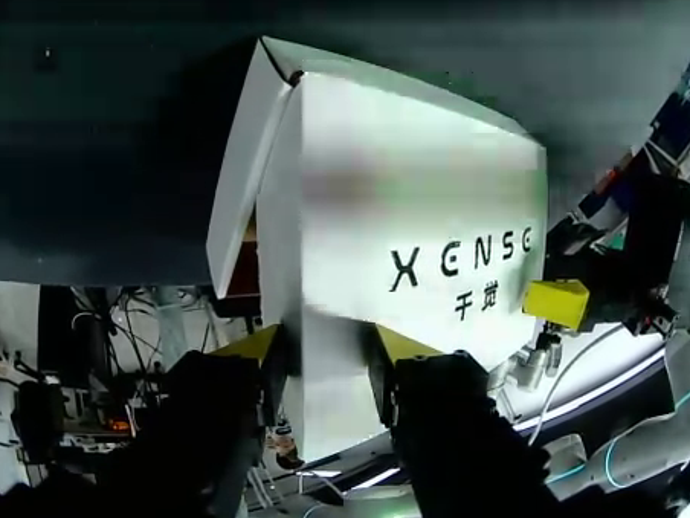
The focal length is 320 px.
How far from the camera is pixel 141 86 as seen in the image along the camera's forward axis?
0.097 meters

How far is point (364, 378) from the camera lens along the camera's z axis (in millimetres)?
132

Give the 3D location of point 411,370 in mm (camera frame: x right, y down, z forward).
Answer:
(20, 34, 91)

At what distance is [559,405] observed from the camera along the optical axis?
358.2 centimetres

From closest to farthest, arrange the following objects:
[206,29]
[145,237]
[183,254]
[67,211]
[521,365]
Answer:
[206,29] → [67,211] → [145,237] → [183,254] → [521,365]

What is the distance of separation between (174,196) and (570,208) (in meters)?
0.639

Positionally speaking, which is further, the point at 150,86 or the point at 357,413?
the point at 357,413

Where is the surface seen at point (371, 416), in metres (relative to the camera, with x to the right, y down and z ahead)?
(0.013, 0.075, 0.139)

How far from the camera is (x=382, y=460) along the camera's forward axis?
4.959m

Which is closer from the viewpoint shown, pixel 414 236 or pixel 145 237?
pixel 414 236

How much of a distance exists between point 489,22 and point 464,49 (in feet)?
0.074

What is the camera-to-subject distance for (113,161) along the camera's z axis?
120mm

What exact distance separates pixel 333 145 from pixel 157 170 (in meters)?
0.096

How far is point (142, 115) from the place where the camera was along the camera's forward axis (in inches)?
4.28

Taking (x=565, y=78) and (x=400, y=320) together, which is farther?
(x=565, y=78)

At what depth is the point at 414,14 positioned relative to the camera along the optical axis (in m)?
0.113

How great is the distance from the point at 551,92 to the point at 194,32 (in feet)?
0.831

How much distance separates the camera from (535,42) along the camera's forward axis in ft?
0.475

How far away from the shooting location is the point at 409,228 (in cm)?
14.2

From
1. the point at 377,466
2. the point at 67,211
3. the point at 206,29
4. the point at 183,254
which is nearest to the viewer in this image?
the point at 206,29

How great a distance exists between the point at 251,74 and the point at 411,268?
109 mm

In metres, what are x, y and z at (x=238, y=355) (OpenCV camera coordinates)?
(-0.033, 0.032, 0.096)

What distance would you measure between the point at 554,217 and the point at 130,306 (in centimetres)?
135.8
